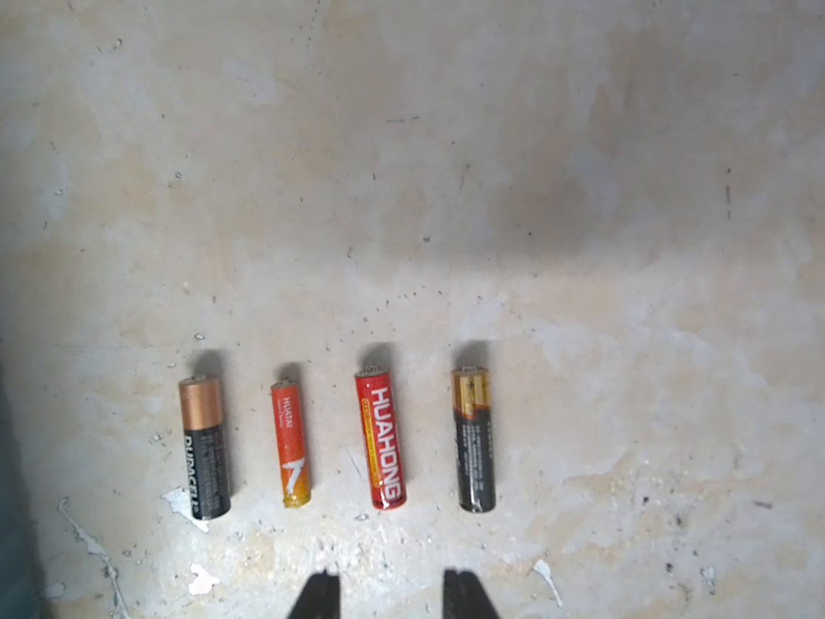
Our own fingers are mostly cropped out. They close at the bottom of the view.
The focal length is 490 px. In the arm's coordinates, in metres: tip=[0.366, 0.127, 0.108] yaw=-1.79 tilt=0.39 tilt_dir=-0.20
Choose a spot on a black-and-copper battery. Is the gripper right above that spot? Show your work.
Black-and-copper battery: at (470, 379)
Going straight down, the gripper lands at: (383, 458)
Error right in the image: about 0.031 m
Error up in the image: about 0.026 m
Image right, in the arm's axes = (cos(yaw), sin(yaw)) = (cos(-1.79), sin(-1.79)) = (-0.217, -0.976)
Image up, in the arm's axes = (-sin(yaw), cos(yaw)) = (0.976, -0.217)
Move = error right * image right + error up * image up = 0.031 * (-0.217, -0.976) + 0.026 * (0.976, -0.217) = (0.019, -0.036) m
Target = tip + move = (0.366, 0.127) + (0.019, -0.036) = (0.385, 0.091) m
Distance to move = sqrt(0.019^2 + (-0.036)^2) = 0.041 m
Lined up (within 0.02 m)? 0.041 >= 0.02, so no
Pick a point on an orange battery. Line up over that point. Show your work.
Orange battery: at (284, 392)
Going straight down, the gripper lands at: (383, 458)
Error right in the image: about -0.036 m
Error up in the image: about 0.022 m
Image right, in the arm's axes = (cos(yaw), sin(yaw)) = (cos(-1.79), sin(-1.79)) = (-0.217, -0.976)
Image up, in the arm's axes = (-sin(yaw), cos(yaw)) = (0.976, -0.217)
Move = error right * image right + error up * image up = -0.036 * (-0.217, -0.976) + 0.022 * (0.976, -0.217) = (0.029, 0.030) m
Target = tip + move = (0.366, 0.127) + (0.029, 0.030) = (0.395, 0.157) m
Distance to move = sqrt(0.029^2 + 0.030^2) = 0.042 m
Already lined up (within 0.02 m)? 0.042 >= 0.02, so no
